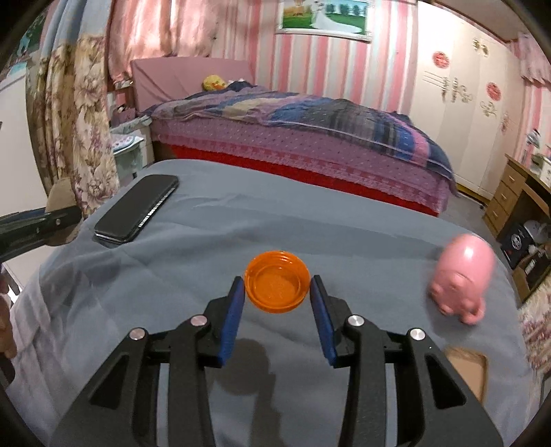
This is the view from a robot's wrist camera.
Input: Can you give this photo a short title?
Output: Gripper at work in a bedroom
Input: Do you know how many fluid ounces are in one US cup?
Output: 8 fluid ounces
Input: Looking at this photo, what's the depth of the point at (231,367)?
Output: Depth: 13.2cm.
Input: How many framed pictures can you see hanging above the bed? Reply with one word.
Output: One
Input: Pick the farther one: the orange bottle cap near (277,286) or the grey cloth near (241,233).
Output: It's the grey cloth.
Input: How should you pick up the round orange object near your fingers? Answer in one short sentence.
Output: Close both fingers gently around its sides, then lift it slowly.
